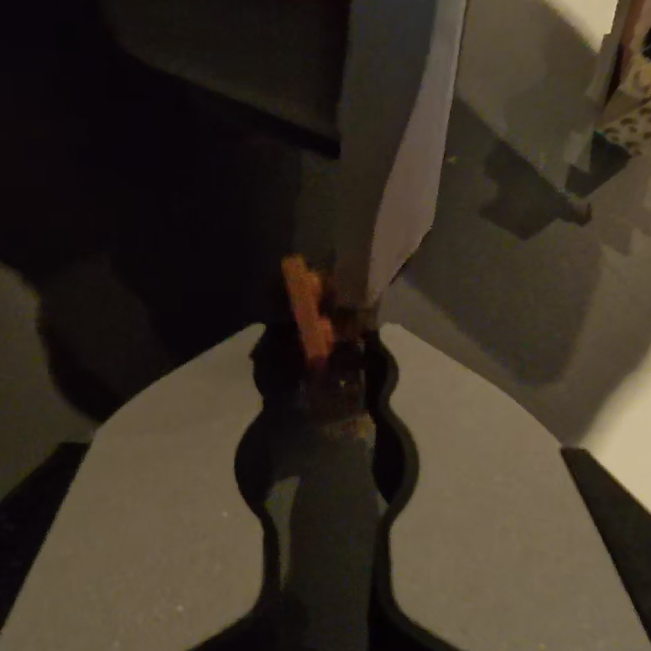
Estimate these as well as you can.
Taking depth into account, what's the distance between the surface at 625,280 and the surface at 35,627? Reply in plain English.
The segment joining the surface at 625,280 and the surface at 35,627 has a length of 7.0 in.

Which has the larger depth value, the surface at 625,280 or the surface at 445,416? Reply in plain English.
Of the surface at 625,280 and the surface at 445,416, the one farther from the camera is the surface at 625,280.

How far off is the surface at 622,146 from whoever took this picture? Reply in plain English.
From the look of it, the surface at 622,146 is 8.0 in from the camera.

What's the 3D distance the surface at 477,393 to the surface at 289,554? Reply in plain English.
distance from the surface at 477,393 to the surface at 289,554 is roughly 2.4 in

distance from camera to the surface at 35,627? Reply in plain English.
The distance from the camera to the surface at 35,627 comes out to 2.6 in.

